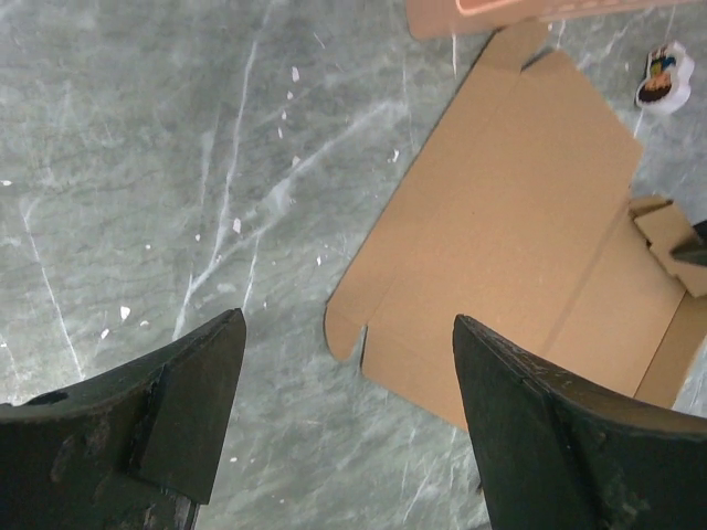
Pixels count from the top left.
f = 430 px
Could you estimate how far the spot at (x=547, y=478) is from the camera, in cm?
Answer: 8.1 cm
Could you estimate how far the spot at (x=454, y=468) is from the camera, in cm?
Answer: 31.5 cm
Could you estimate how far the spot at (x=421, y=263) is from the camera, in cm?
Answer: 27.2 cm
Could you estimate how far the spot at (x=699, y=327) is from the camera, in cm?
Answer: 38.7 cm
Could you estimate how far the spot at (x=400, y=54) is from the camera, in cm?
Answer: 24.2 cm
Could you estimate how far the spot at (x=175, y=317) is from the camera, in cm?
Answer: 21.5 cm
